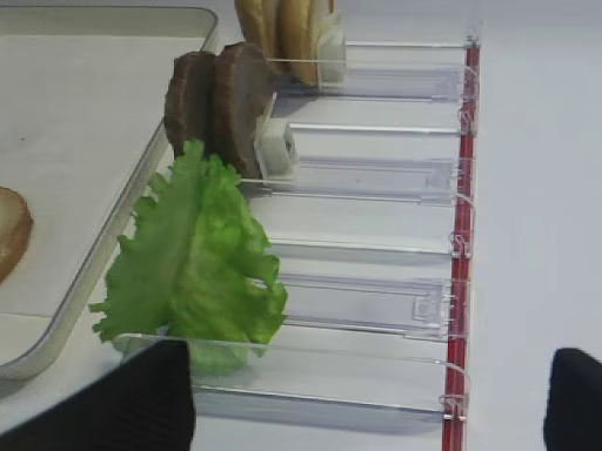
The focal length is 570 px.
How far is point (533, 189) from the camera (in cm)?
39.2
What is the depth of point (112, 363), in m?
0.33
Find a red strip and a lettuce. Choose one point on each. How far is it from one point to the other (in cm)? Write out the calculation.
Red strip: at (454, 428), depth: about 29.5 cm
Lettuce: at (195, 275), depth: about 29.5 cm
Offset across the image: about 15.4 cm
Depth offset = 29.5 - 29.5 = 0.0 cm
Straight-line distance = sqrt(offset across the image^2 + depth offset^2) = sqrt(15.4^2 + 0.0^2) = 15.4 cm
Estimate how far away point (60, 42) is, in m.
0.54
